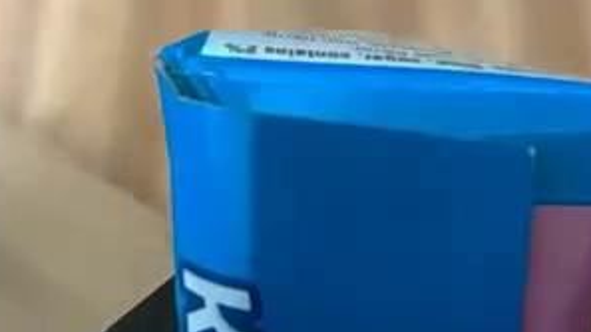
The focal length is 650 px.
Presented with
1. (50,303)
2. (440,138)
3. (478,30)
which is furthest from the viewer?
(478,30)

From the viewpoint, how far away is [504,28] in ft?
1.31

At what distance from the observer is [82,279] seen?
0.31 m

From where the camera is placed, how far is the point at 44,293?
1.024ft

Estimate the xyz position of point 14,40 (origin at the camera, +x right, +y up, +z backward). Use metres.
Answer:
(-0.188, 0.084, -0.423)

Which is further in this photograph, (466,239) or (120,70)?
(120,70)

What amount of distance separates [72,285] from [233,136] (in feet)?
0.94

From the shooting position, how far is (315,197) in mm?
54

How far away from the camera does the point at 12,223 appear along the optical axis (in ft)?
1.07

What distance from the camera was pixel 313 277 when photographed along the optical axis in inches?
2.18

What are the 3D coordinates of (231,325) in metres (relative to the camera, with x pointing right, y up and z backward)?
(-0.006, -0.014, -0.057)

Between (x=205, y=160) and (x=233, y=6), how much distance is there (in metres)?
0.38

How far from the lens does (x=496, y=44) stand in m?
0.40

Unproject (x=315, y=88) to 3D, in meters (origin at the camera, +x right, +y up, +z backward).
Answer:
(0.002, 0.006, -0.053)

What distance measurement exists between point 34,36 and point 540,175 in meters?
0.43

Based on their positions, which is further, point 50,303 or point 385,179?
point 50,303

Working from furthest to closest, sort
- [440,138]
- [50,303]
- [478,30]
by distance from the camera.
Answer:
[478,30] > [50,303] > [440,138]

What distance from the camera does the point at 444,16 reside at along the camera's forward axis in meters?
0.41

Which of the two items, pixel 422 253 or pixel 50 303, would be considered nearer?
pixel 422 253

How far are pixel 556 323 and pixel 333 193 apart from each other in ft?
0.07

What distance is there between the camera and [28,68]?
1.360ft
